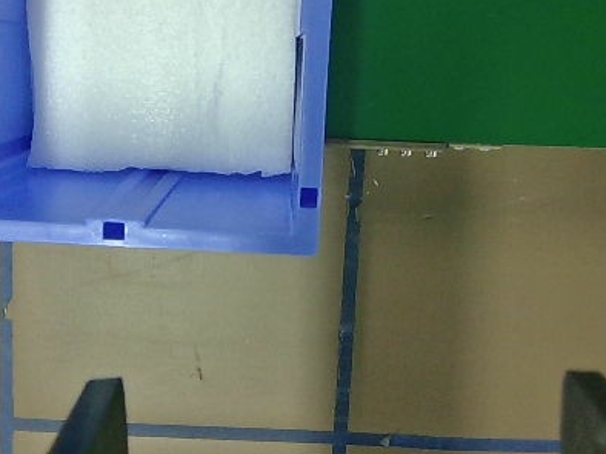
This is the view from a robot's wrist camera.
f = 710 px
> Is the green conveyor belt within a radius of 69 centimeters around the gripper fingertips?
Yes
